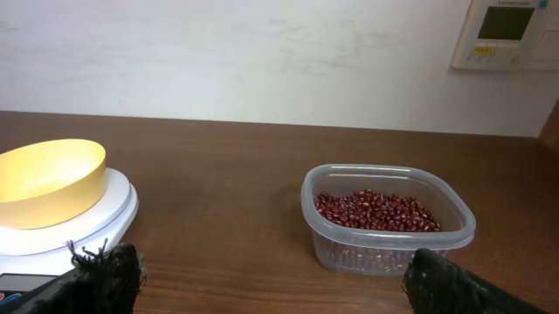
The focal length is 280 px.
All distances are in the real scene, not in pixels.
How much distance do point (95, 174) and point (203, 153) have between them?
0.218 metres

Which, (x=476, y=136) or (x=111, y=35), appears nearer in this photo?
(x=111, y=35)

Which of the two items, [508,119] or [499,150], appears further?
[508,119]

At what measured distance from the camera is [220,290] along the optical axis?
0.272 metres

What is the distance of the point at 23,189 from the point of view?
1.043ft

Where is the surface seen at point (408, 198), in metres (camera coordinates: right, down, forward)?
(0.156, 0.050, 0.337)

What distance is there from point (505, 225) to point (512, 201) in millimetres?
72

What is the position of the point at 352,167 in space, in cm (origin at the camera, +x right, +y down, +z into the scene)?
(9.0, 1.4, 33.9)

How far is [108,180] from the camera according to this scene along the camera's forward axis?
350mm

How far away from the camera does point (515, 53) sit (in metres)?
0.531

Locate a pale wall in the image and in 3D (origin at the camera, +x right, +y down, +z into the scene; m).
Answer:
[261,52], at (-0.030, -0.204, 0.557)

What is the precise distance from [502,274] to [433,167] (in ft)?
0.725

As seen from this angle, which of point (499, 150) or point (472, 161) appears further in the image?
point (499, 150)

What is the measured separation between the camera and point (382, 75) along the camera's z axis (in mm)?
571

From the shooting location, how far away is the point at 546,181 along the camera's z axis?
1.534 ft

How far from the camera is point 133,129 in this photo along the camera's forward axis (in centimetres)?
57.5

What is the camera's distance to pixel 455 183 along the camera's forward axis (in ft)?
1.478

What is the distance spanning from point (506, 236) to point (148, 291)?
1.368ft

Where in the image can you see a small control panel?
(505, 32)
